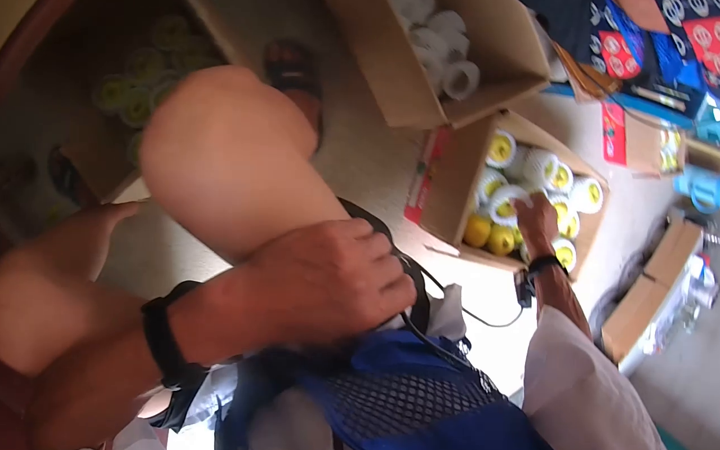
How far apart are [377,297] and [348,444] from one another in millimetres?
106

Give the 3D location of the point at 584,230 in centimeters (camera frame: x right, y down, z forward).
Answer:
(55.7, -0.1, 73.0)

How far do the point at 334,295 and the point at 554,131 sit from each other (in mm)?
1046

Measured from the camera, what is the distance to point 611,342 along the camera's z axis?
104.8 cm

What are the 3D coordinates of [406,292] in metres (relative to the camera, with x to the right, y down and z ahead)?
(0.035, 0.050, 0.257)

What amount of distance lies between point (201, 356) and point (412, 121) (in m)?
0.469

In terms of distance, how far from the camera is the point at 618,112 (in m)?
0.853

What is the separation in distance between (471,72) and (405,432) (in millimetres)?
666

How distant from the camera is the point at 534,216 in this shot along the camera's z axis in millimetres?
566

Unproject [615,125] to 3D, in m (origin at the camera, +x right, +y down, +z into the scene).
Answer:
(0.846, -0.355, 0.888)

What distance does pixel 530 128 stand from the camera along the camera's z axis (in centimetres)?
57.6

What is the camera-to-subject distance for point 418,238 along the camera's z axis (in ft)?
2.656

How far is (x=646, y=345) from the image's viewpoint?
101.1 centimetres

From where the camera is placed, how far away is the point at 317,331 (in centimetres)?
22.4

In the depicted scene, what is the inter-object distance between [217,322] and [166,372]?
2.35 inches

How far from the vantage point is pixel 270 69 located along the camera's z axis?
631mm

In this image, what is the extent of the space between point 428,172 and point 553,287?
36.3cm

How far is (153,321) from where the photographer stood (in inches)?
8.35
